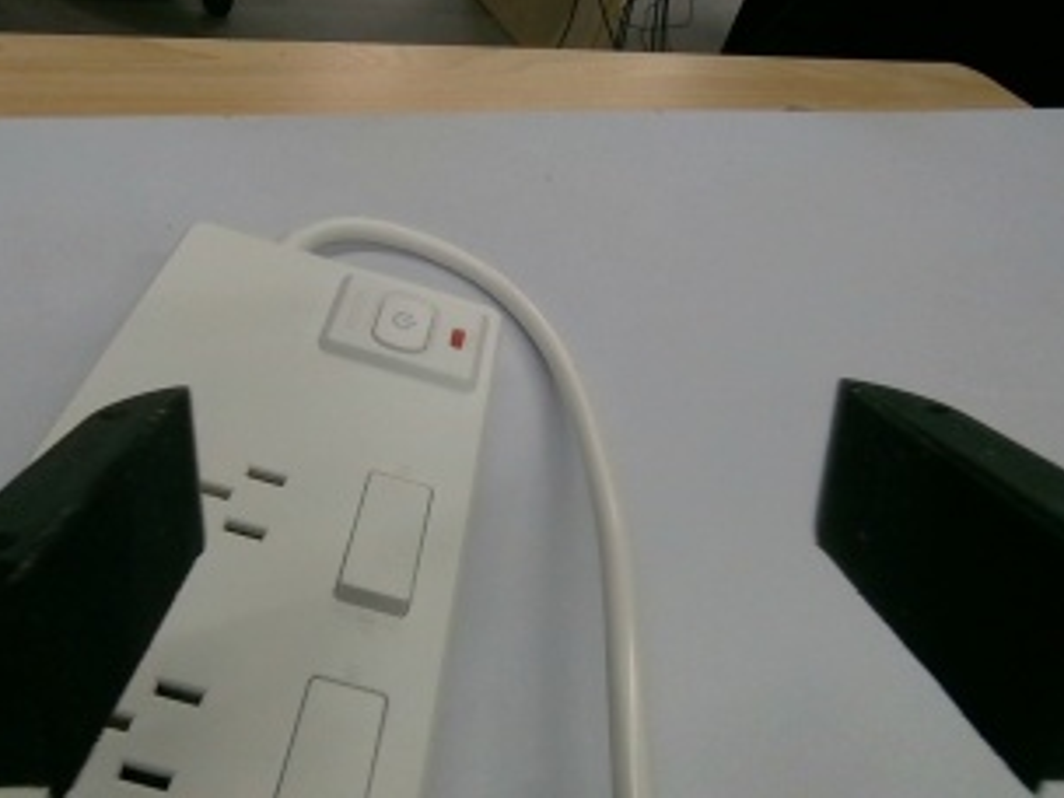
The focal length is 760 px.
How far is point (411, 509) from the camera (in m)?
0.155
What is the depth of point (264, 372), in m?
0.170
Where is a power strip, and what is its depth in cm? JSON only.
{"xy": [330, 358], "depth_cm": 17.7}
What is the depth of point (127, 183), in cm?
23.8
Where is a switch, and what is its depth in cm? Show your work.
Position in the image: (383, 561)
Opposite edges: (353, 536), (418, 552)
Size in the image = √((418 − 353)² + (552 − 536)²) = 67 px
Physical size ≈ 1.3 cm
Depth = focal length × physical size ÷ size in the image = 760 × 1.3 ÷ 67 = 14.7 cm
